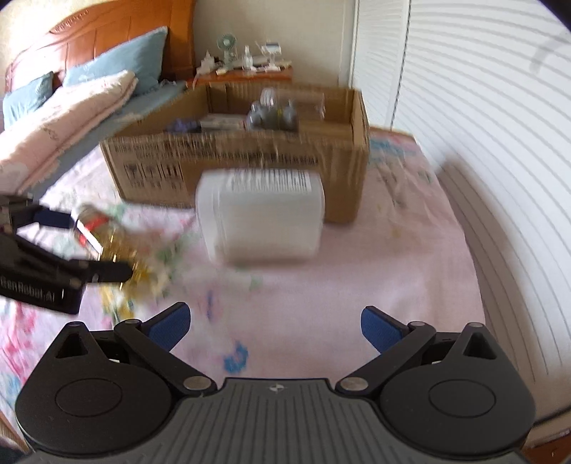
Quick one: depth of pixel x=374, y=143, in centimeters? No need to be exact. Answer in JSON.
Answer: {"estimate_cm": 35}
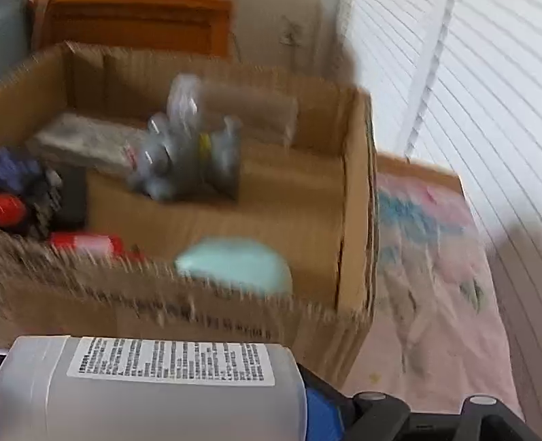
Quick one: depth of pixel x=272, y=0, in centimeters? No need to be exact. Answer in JSON.
Answer: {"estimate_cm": 144}
